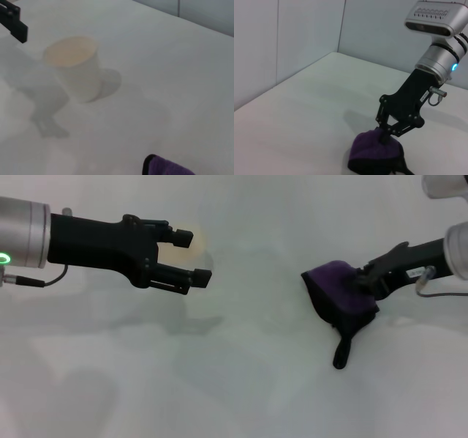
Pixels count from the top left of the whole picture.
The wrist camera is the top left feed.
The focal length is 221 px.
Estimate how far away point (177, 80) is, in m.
0.35
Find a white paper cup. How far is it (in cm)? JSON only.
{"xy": [74, 67], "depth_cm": 28.1}
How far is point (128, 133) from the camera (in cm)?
29.2
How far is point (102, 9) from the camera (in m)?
0.56
